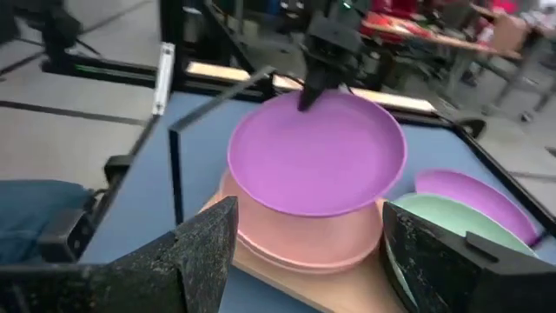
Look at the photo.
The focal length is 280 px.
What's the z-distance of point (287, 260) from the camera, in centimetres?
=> Estimated at 26.1 centimetres.
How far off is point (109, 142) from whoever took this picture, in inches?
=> Roughly 66.9 inches.
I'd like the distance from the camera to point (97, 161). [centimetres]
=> Roughly 156.1 centimetres.
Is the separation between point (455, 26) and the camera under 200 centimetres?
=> no
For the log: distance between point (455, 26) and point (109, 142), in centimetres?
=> I get 378.6 centimetres.
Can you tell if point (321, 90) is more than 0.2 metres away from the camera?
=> yes
